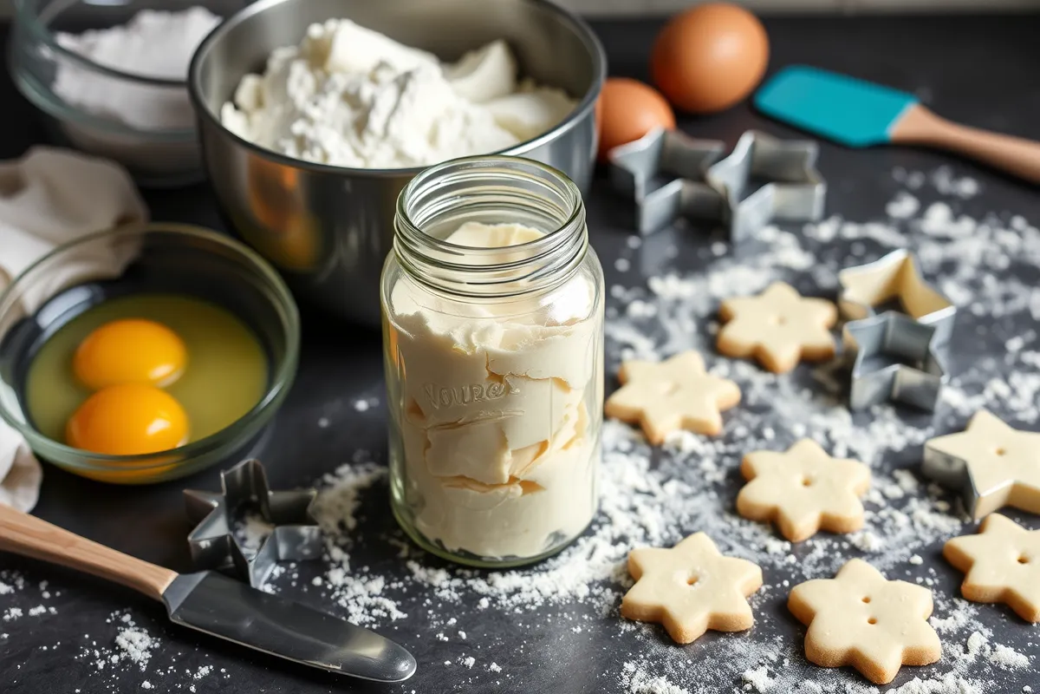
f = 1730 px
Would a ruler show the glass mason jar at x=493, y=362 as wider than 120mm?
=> No
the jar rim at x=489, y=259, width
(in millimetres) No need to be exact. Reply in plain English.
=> For the jar rim at x=489, y=259, the width is 62mm.
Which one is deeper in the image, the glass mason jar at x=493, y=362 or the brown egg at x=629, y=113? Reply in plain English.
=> Of the brown egg at x=629, y=113 and the glass mason jar at x=493, y=362, the more distant from the viewpoint is the brown egg.
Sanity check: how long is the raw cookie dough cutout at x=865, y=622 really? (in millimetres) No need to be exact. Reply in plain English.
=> The true length of the raw cookie dough cutout at x=865, y=622, not its pixel size, is 55mm.
